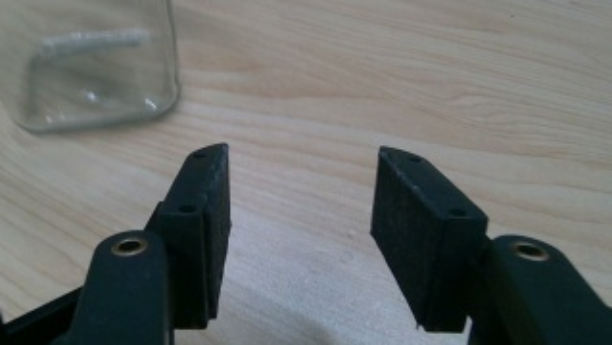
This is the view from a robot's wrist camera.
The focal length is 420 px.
**Question:** In this image, is the surface at (158,94) over 3 inches away from the camera? Return JSON.
**Answer:** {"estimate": true}

**Question:** Which of these two is further from the camera: the surface at (501,265), the surface at (357,62)? Return JSON.
**Answer:** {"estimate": "surface at (357,62)"}

**Question:** Check whether the surface at (346,298) lies at a greater depth than the surface at (169,156). Return JSON.
**Answer:** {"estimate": false}

**Question:** How much is the distance from the surface at (158,94) to the surface at (501,265) (inches)? Return JSON.
**Answer:** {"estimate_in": 5.8}

**Question:** Depth estimate for the surface at (392,52), please. I need it in inches. Return JSON.
**Answer:** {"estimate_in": 9.1}

**Question:** I want to know how far the surface at (538,137) is from the surface at (346,298). I need it in inches. Return JSON.
**Answer:** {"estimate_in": 5.0}

**Question:** Give the depth of the surface at (538,137) relative to the camera. I need it in inches. Return JSON.
**Answer:** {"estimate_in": 8.0}

